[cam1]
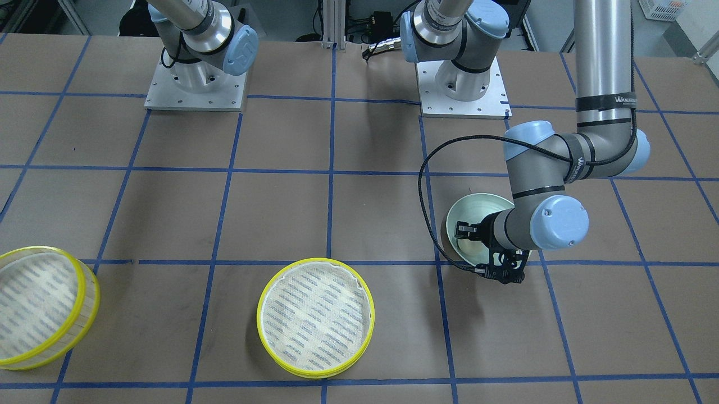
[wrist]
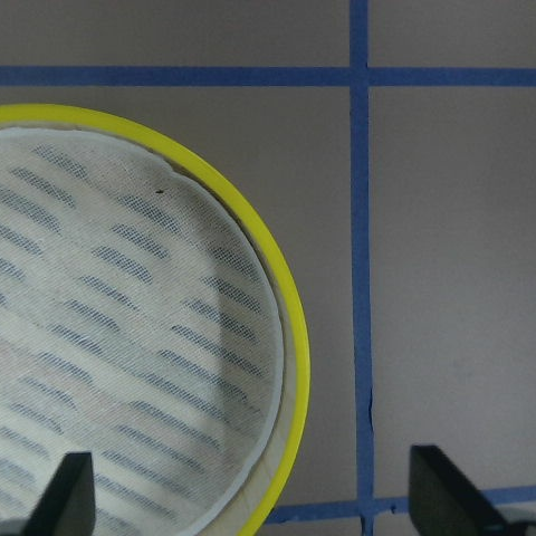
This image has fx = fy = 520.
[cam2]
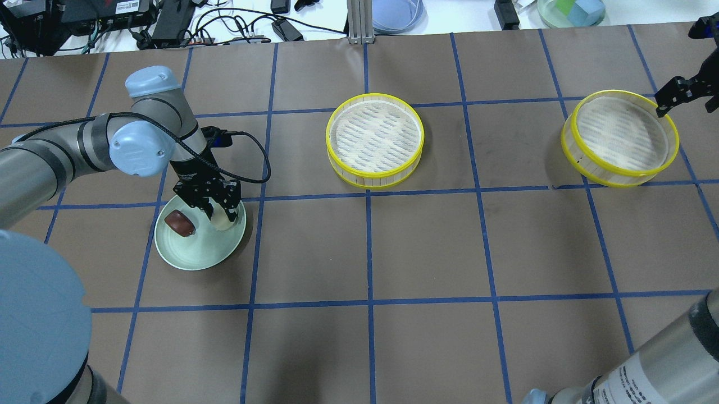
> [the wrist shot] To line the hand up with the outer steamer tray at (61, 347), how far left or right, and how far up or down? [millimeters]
Left: 83 mm; up: 13 mm.
